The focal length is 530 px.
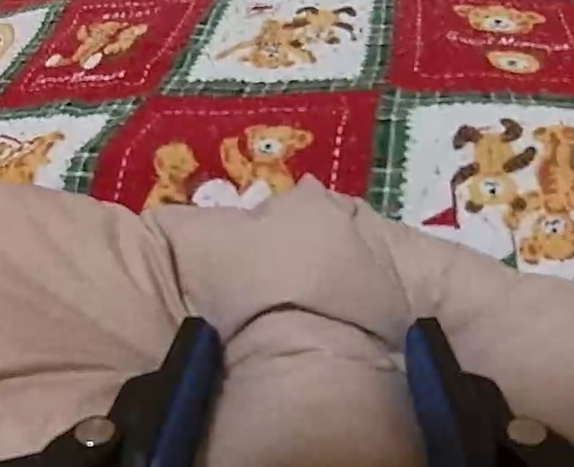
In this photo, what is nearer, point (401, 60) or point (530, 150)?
point (530, 150)

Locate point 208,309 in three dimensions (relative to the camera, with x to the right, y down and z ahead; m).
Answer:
(-0.018, 0.018, 0.119)

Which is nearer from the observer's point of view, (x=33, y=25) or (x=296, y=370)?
(x=296, y=370)

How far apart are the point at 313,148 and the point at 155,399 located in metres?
0.108

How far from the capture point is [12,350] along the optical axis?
11.0 cm

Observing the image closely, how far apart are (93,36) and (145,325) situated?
19.3 centimetres

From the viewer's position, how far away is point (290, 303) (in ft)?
0.368

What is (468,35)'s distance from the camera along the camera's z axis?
0.207 metres

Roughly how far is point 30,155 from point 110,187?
49 millimetres

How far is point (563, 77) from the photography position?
0.181 meters

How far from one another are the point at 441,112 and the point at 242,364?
114 mm

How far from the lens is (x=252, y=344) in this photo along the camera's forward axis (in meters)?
0.111

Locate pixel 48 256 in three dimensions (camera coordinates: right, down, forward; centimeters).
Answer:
(-6.1, 0.6, 12.3)

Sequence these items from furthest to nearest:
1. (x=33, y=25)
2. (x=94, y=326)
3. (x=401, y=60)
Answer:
(x=33, y=25) > (x=401, y=60) > (x=94, y=326)

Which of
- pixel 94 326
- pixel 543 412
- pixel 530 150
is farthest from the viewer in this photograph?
pixel 530 150

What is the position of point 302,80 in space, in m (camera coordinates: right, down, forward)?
(0.006, -0.060, 0.200)

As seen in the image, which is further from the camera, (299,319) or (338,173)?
(338,173)

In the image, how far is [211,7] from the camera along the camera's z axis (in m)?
0.246

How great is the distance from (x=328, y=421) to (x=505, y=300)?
47 mm

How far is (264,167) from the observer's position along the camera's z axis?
0.562 ft

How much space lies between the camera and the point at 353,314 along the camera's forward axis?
11.1cm

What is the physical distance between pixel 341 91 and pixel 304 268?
99mm

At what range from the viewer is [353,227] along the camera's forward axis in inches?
4.66
